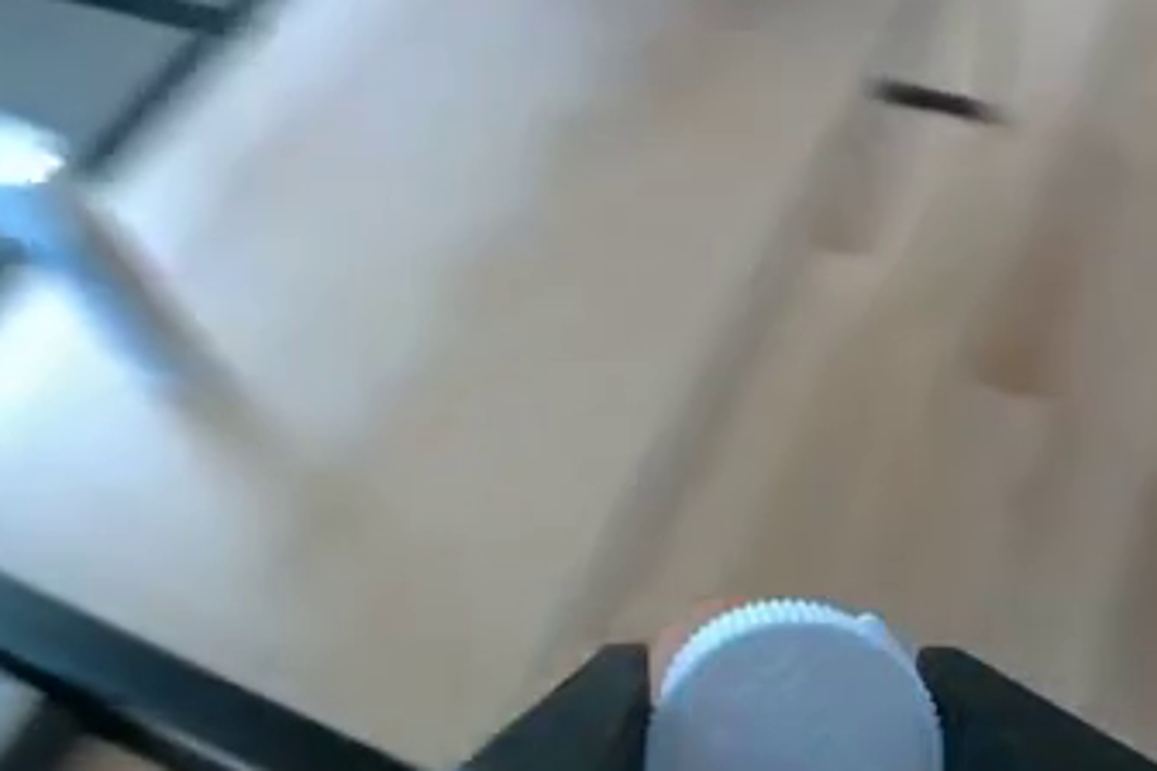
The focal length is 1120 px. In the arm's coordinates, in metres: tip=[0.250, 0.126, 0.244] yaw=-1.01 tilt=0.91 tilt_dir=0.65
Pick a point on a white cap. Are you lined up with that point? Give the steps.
White cap: at (797, 745)
Going straight down, the gripper lands at: (802, 702)
Gap right in the picture ≈ -0.001 m
Gap up in the picture ≈ -0.010 m
Picture right, in the arm's axes = (cos(yaw), sin(yaw)) = (cos(-1.01), sin(-1.01)) = (0.532, -0.847)
Picture up, in the arm's axes = (-sin(yaw), cos(yaw)) = (0.847, 0.532)
Move = gap right × picture right + gap up × picture up = -0.001 × (0.532, -0.847) + (-0.010) × (0.847, 0.532) = (-0.009, -0.004) m
Target = tip + move = (0.250, 0.126) + (-0.009, -0.004) = (0.241, 0.122) m
Distance to move = √((-0.009)² + (-0.004)²) = 0.010 m
Lined up (within 0.02 m)? 0.010 < 0.02, so yes
